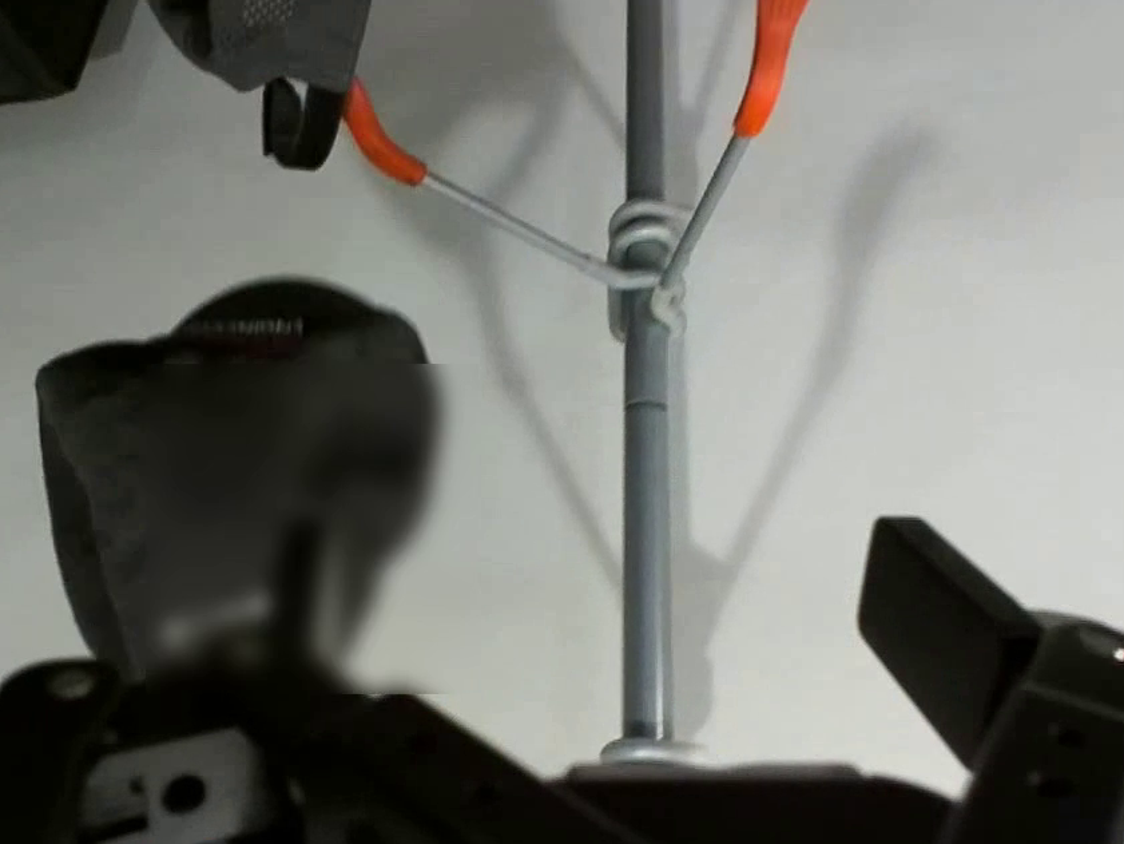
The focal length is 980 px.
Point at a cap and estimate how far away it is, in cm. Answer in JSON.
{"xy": [231, 480], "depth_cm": 29.0}
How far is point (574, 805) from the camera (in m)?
0.08
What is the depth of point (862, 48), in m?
0.86
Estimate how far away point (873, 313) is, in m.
0.76
